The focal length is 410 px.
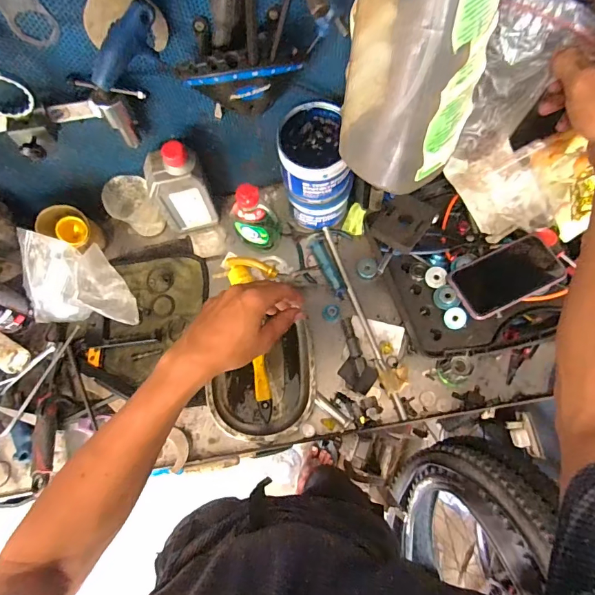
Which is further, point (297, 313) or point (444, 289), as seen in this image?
point (444, 289)

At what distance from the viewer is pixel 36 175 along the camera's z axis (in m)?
0.596

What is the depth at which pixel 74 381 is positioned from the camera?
60.4 cm

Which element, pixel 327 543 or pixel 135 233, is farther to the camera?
pixel 135 233

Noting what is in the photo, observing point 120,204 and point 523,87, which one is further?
point 120,204

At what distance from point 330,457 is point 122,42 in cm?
124.2

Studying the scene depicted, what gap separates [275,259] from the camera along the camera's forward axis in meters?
0.661

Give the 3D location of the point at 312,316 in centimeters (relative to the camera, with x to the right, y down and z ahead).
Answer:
(2.3, 3.0, 64.3)

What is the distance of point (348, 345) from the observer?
0.616m

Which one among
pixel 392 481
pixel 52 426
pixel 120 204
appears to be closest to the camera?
pixel 52 426

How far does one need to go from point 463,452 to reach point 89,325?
2.931 feet

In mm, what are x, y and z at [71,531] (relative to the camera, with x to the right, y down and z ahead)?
(-194, 200, 350)

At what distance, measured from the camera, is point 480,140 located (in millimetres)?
489

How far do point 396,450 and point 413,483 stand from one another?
0.508 feet

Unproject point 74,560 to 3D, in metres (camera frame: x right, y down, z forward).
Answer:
(-0.193, 0.227, 0.353)

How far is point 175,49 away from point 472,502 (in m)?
1.042

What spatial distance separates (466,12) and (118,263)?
62.2 cm

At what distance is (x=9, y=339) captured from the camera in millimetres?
614

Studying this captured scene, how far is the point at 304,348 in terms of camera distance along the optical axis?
604mm

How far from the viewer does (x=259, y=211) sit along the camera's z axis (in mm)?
567

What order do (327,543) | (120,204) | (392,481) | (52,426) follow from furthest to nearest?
(392,481) > (120,204) > (52,426) > (327,543)

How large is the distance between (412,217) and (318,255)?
0.159m

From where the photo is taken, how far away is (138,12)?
14.48 inches
